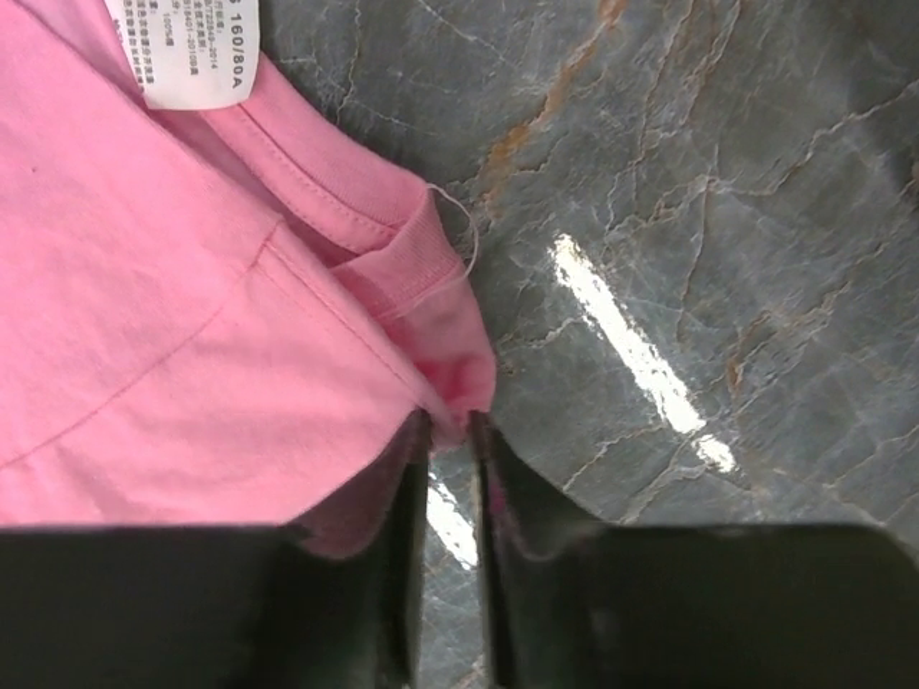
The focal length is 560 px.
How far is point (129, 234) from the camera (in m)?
0.152
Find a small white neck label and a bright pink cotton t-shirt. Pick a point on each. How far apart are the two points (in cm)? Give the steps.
Small white neck label: at (190, 49), depth: about 14.3 cm
Bright pink cotton t-shirt: at (237, 300), depth: about 15.2 cm
Difference in the image plane: about 6.5 cm
Depth difference = 15.2 - 14.3 = 0.9 cm
Straight-line distance = sqrt(difference in the image plane^2 + depth difference^2) = sqrt(6.5^2 + 0.9^2) = 6.6 cm
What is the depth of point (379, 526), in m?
0.076
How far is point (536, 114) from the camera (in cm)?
14.5
